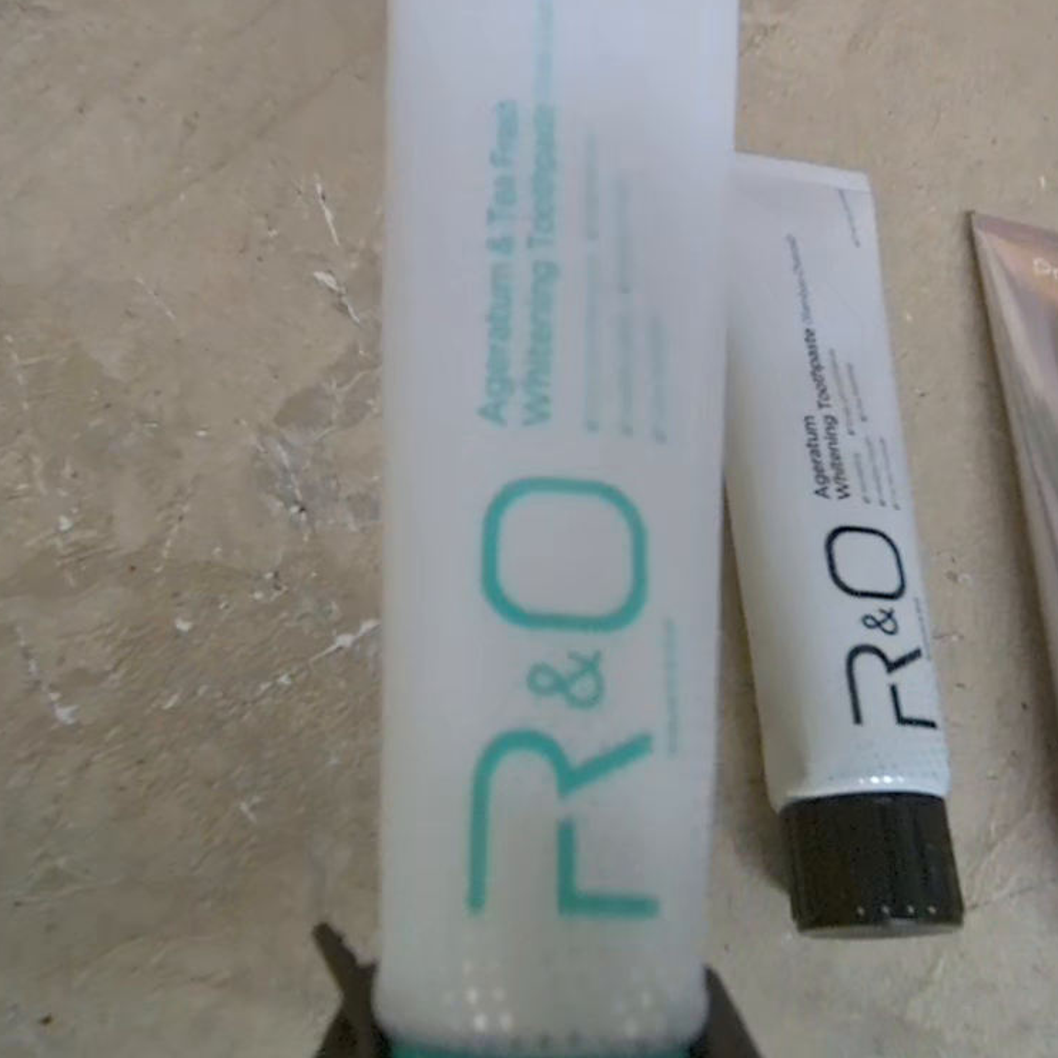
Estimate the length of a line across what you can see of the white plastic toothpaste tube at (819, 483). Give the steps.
Physical size ≈ 16.1 cm
Edges: (775, 159), (881, 934)
Size in the image = √((881 − 775)² + (934 − 159)²) = 782 px
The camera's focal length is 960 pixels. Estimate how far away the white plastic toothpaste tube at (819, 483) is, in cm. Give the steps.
Distance from the camera = focal length × physical size ÷ size in the image = 960 × 16.1 ÷ 782 = 19.8 cm
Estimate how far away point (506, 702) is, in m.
0.08
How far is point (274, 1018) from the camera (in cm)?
15.5
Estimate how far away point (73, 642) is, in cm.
16.9
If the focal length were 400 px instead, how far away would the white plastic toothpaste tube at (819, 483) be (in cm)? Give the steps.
Distance from the camera = focal length × physical size ÷ size in the image = 400 × 16.1 ÷ 782 = 8.2 cm
